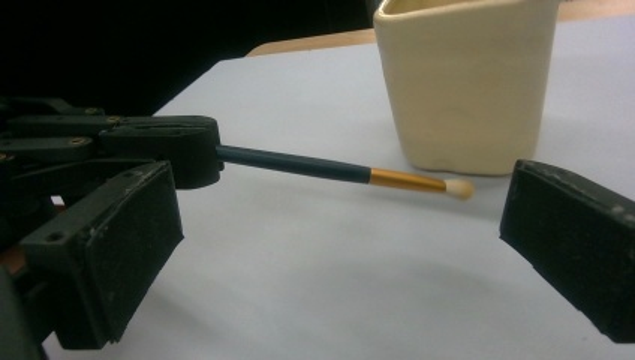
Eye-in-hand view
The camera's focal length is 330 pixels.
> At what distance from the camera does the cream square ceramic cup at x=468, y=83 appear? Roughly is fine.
About 0.17 metres.
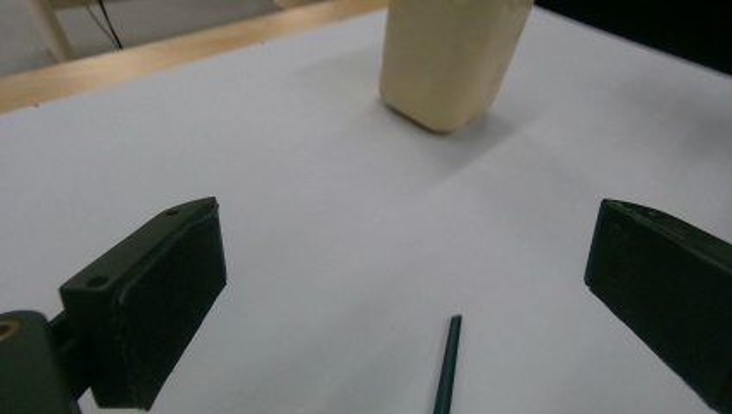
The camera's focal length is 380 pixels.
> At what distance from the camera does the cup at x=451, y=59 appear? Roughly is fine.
About 0.26 metres.
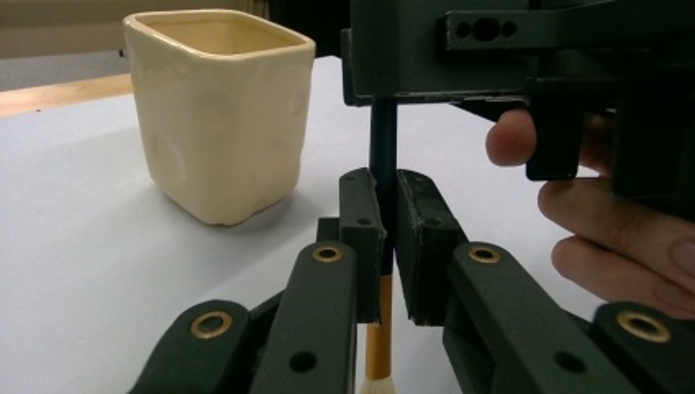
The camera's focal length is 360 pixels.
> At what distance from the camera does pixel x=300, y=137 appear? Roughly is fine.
About 0.24 metres.
